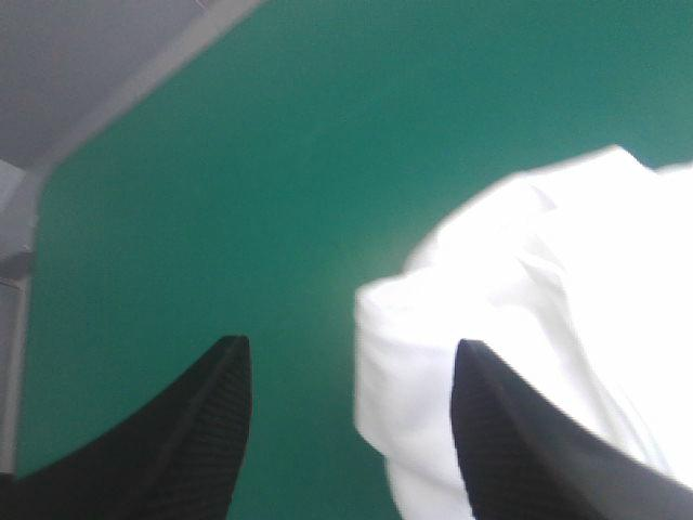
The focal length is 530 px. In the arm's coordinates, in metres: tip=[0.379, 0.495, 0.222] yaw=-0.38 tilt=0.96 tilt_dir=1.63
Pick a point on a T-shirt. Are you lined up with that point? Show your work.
T-shirt: pixel (541, 294)
Where the gripper would land, going straight down: (504, 438)
Gap right in the picture: about 0.024 m
Gap up in the picture: about 0.057 m
Picture right, in the arm's axes = (cos(yaw), sin(yaw)) = (cos(-0.38), sin(-0.38)) = (0.929, -0.371)
Picture up, in the arm's axes = (-sin(yaw), cos(yaw)) = (0.371, 0.929)
Move = gap right * picture right + gap up * picture up = 0.024 * (0.929, -0.371) + 0.057 * (0.371, 0.929) = (0.043, 0.044) m
Goal = tip + move = (0.379, 0.495) + (0.043, 0.044) = (0.422, 0.539) m
Distance to move = sqrt(0.043^2 + 0.044^2) = 0.062 m
Lined up (within 0.02 m)? 0.062 >= 0.02, so no
